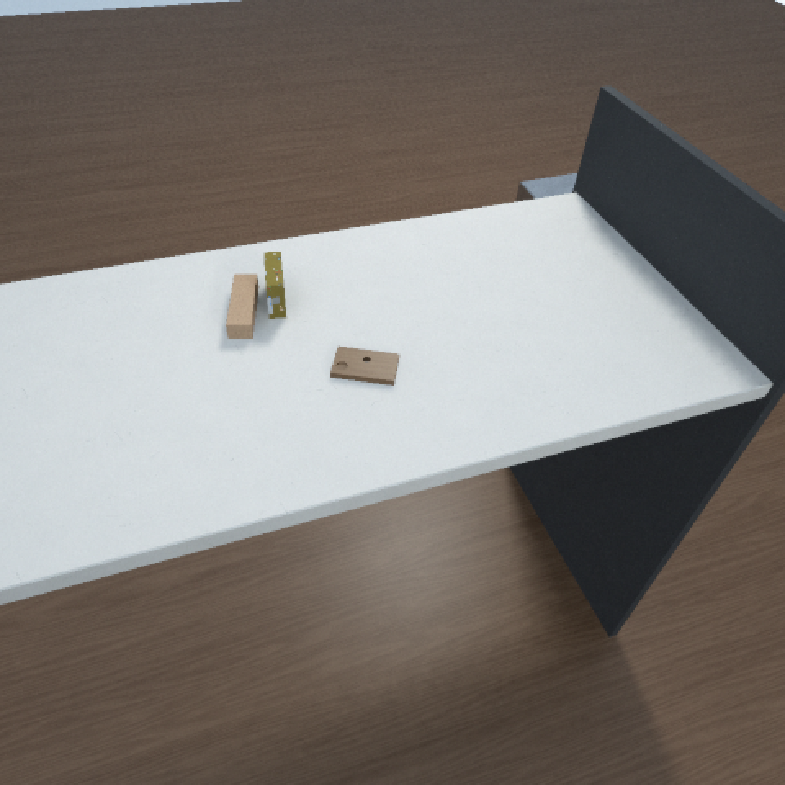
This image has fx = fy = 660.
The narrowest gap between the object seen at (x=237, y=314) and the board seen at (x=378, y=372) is 125mm.
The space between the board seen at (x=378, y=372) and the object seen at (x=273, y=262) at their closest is 105mm.
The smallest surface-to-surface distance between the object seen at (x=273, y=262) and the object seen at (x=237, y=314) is 13mm.
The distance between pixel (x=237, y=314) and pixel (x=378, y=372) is 225mm.
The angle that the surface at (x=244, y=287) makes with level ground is 0°.
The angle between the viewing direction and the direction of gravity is 43°.
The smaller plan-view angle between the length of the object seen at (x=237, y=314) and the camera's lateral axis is 86°.
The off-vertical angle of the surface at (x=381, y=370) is 89°.
